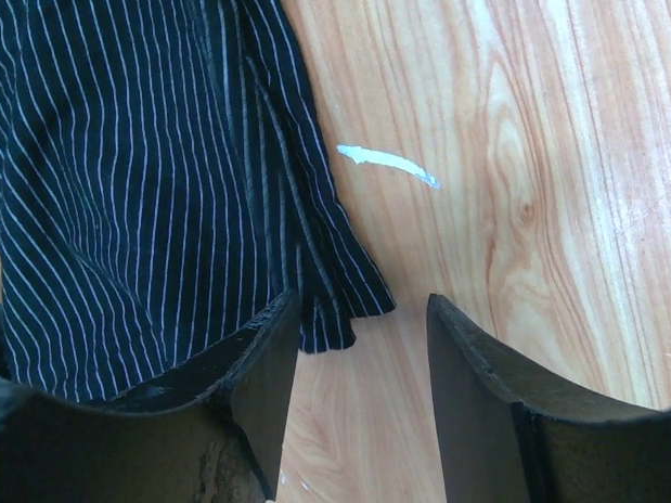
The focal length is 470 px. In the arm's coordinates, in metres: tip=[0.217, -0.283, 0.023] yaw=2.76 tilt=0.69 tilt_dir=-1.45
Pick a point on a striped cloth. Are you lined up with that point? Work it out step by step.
Striped cloth: pixel (114, 97)
Where the gripper would land if it went straight down: (371, 293)
Gap right in the image ≈ -0.092 m
Gap up in the image ≈ 0.061 m
Image right, in the arm's axes = (cos(yaw), sin(yaw)) = (cos(2.76), sin(2.76)) = (-0.928, 0.372)
Image up, in the arm's axes = (-sin(yaw), cos(yaw)) = (-0.372, -0.928)
Move = gap right × image right + gap up × image up = -0.092 × (-0.928, 0.372) + 0.061 × (-0.372, -0.928) = (0.063, -0.091) m
Goal = tip + move = (0.217, -0.283) + (0.063, -0.091) = (0.280, -0.374) m
Length of the move = √(0.063² + (-0.091)²) = 0.111 m
Lined up (within 0.02 m)? 0.111 ≥ 0.02, so no
